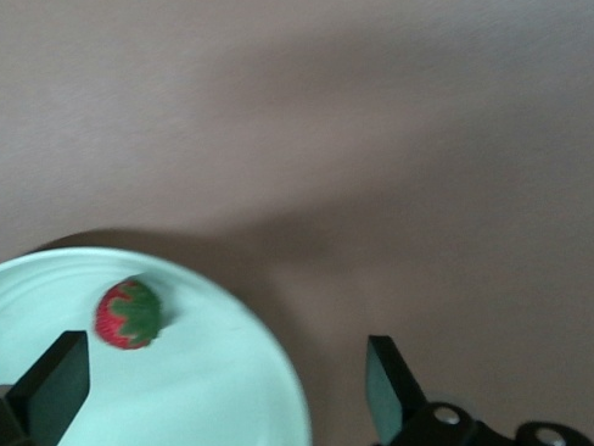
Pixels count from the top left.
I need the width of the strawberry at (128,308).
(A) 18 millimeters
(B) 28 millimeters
B
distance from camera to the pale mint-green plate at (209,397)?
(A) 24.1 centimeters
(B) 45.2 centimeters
A
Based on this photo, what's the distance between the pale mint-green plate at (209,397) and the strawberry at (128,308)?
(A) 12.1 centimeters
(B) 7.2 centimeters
B
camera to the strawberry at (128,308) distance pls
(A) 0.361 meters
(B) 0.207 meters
B
